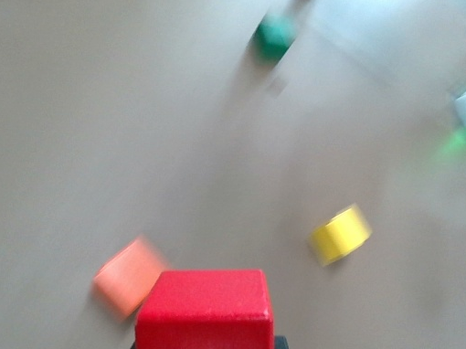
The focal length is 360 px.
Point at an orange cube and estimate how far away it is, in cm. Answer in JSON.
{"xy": [123, 281], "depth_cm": 33.9}
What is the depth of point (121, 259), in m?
0.347
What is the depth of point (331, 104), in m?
0.678
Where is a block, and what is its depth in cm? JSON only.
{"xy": [205, 322], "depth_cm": 12.7}
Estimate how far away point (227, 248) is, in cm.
45.7
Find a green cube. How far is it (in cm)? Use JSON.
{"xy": [276, 30], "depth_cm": 62.0}
